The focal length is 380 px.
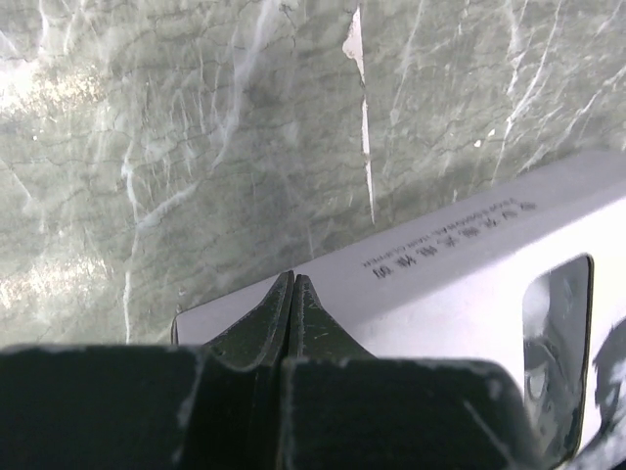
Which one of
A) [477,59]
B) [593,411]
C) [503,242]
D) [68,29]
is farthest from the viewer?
[593,411]

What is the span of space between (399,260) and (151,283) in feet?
0.368

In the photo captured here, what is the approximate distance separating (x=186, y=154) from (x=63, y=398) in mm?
140

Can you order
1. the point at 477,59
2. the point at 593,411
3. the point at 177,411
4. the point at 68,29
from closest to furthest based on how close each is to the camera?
the point at 177,411 < the point at 68,29 < the point at 477,59 < the point at 593,411

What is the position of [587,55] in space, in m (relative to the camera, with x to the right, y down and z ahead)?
(0.160, -0.106, 0.220)

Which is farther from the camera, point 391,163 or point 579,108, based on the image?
point 579,108

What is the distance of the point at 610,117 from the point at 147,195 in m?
0.281

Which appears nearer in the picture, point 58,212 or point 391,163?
point 58,212

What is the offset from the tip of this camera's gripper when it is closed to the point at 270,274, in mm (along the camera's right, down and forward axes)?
(-15, 1, 42)

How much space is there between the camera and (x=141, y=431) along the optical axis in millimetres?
30

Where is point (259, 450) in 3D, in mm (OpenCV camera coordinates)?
(-9, 38, 68)

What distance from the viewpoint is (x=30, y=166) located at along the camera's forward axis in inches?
5.56

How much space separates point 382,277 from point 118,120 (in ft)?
0.405

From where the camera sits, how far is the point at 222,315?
0.169 meters

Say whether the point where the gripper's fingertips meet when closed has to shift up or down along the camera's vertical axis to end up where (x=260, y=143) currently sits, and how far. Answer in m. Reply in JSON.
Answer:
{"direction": "up", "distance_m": 0.059}

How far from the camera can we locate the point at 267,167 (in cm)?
17.4

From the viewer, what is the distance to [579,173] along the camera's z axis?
0.210m

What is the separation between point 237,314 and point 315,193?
6.8cm

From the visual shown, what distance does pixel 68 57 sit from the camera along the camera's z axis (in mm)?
135

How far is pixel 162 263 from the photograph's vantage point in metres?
0.170

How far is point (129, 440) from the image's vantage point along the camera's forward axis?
1.16 inches

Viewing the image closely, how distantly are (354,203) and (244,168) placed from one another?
0.059 meters

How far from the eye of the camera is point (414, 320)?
5.92 inches

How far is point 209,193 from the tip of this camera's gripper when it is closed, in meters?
0.057

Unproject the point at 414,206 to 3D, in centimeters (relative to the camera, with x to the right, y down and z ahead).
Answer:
(5.6, -1.7, 21.0)

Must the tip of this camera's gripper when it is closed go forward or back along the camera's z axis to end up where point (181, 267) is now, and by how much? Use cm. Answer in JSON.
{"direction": "forward", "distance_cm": 2.5}
